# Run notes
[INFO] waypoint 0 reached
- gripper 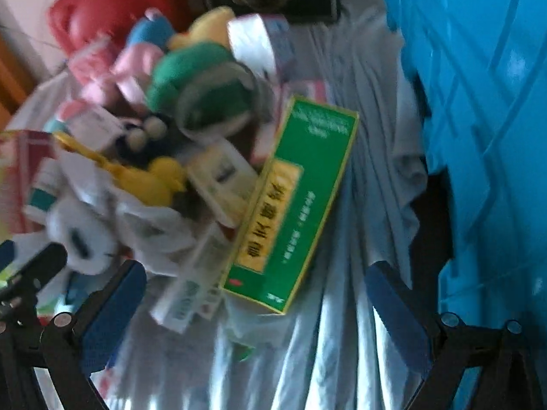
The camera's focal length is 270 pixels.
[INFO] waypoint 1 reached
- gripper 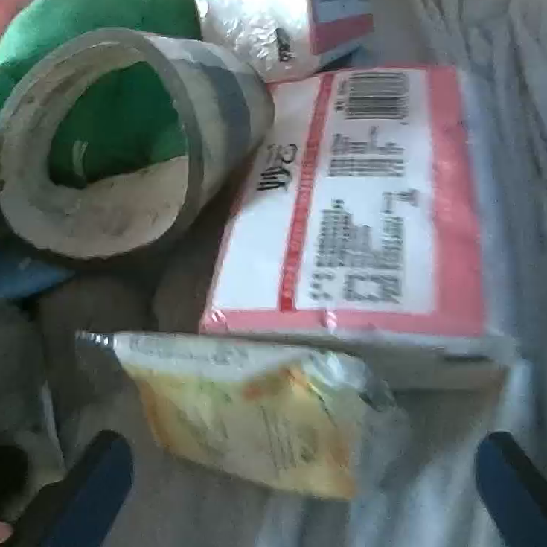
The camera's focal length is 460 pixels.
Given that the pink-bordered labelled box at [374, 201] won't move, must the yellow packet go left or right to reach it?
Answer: right
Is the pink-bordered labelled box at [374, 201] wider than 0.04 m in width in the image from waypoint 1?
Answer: Yes
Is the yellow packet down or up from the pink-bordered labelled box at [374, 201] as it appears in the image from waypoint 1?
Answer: down
